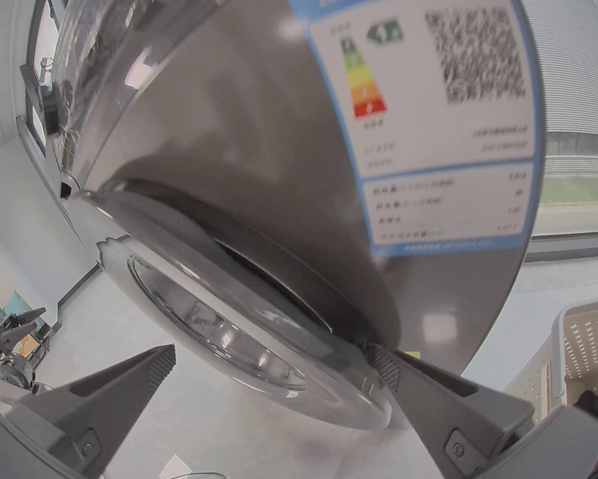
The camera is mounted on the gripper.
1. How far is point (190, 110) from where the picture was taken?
0.070 metres
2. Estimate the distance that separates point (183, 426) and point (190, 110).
0.904 metres
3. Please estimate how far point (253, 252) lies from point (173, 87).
0.083 metres
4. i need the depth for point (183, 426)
0.504 metres
